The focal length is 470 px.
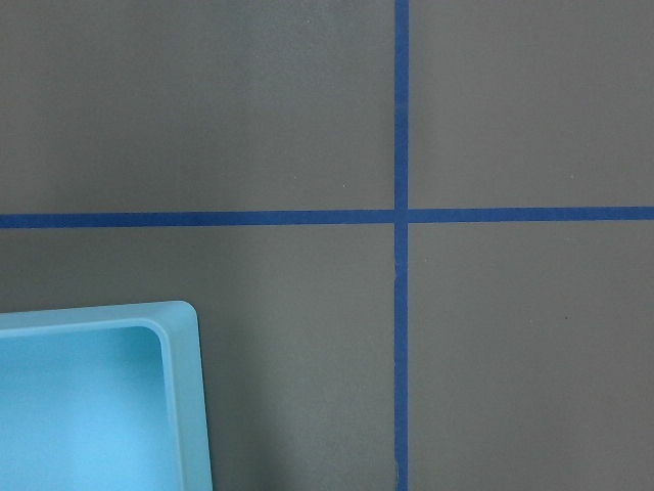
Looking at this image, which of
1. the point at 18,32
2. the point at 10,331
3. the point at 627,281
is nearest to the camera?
the point at 10,331

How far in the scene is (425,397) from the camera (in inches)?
13.95

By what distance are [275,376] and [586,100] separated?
1.003ft

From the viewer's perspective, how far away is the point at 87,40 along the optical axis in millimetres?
325

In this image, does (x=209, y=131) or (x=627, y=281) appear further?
(x=627, y=281)

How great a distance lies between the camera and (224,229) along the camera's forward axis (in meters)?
0.338

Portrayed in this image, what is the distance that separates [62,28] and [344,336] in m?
0.293

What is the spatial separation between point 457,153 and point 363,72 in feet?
0.294

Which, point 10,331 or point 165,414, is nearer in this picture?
point 10,331

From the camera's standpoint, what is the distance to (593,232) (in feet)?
1.157

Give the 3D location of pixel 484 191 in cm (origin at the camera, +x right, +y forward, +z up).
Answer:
(11.6, 34.6, 3.8)

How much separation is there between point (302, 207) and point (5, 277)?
21.6 centimetres

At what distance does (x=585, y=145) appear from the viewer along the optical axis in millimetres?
348

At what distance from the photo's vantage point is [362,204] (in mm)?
342

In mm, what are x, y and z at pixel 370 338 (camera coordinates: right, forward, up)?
(32, 349, -70)

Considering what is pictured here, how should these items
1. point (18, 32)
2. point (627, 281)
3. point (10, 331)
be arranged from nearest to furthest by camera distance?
point (10, 331), point (18, 32), point (627, 281)

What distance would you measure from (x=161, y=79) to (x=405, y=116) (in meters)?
0.173

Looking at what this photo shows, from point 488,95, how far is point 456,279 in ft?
0.446

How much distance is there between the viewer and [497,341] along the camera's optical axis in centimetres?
35.4

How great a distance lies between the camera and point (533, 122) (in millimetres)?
345

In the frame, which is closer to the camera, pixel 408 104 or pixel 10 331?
pixel 10 331

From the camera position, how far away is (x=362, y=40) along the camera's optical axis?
1.098 ft

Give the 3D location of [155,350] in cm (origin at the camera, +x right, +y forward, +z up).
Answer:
(-12.2, 33.6, -7.6)
